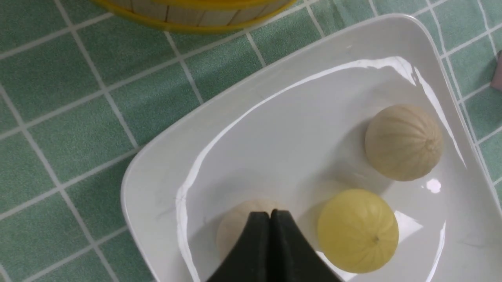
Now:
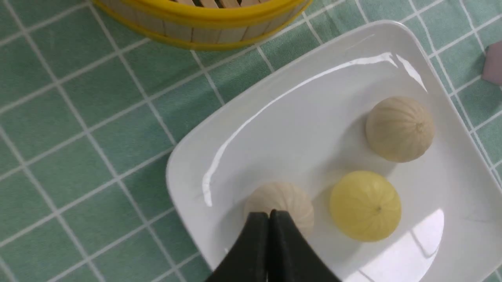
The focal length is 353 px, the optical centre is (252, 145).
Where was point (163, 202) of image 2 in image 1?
[117, 218]
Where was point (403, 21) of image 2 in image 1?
[415, 15]
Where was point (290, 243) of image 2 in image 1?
on the gripper
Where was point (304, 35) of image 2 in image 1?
[303, 23]
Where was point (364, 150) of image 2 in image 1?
[361, 164]
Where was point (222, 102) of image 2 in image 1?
[199, 99]
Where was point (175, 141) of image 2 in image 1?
[137, 144]
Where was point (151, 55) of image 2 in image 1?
[111, 34]
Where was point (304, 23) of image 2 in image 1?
[304, 8]
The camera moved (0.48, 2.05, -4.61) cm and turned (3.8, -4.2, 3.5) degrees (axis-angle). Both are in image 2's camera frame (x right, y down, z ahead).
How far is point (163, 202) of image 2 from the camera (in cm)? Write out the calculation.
In image 1: (117, 218)
Lens distortion: small
With the camera's turn undone = (117, 218) rotated by (-3.8, 4.2, -3.5) degrees = (149, 248)
Parallax in y = 248 − 202 = 46 px
Pixels from centre = 248 − 145 = 103 px
Depth = (focal length × move down − pixels from centre × move ahead) ÷ parallax = (353 × 2.05 − 103 × (-4.61)) ÷ 46 = (723.65 − (-474.83)) ÷ 46 = 1198.48 ÷ 46 = 26.1 cm
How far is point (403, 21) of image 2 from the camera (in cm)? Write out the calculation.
In image 1: (415, 15)
Lens distortion: small
With the camera's turn undone = (415, 15) rotated by (-3.8, 4.2, -3.5) degrees = (435, 26)
Parallax in x = 435 − 403 = 32 px
Pixels from centre = 435 − 252 = 183 px
Depth = (focal length × move right − pixels from centre × move ahead) ÷ parallax = (353 × 0.48 − 183 × (-4.61)) ÷ 32 = (169.44 − (-843.63)) ÷ 32 = 1013.07 ÷ 32 = 31.7 cm
